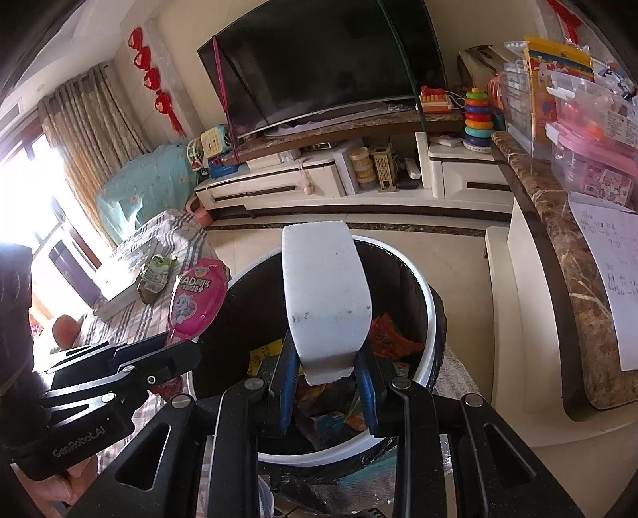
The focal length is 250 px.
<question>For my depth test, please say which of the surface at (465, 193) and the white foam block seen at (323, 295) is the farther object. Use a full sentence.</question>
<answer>Of the surface at (465, 193) and the white foam block seen at (323, 295), the more remote from the camera is the surface at (465, 193).</answer>
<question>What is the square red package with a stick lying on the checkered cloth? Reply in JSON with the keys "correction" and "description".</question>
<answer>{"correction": "The package on the checkered cloth is not square and red; it is rounded and pink.", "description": "a shiny pink, rounded package"}</answer>
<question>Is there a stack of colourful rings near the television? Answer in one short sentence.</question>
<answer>Yes, a stack of colourful rings stands to the right of the television.</answer>
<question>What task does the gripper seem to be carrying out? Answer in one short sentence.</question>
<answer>It seems to be dropping a white object into a trash bin.</answer>
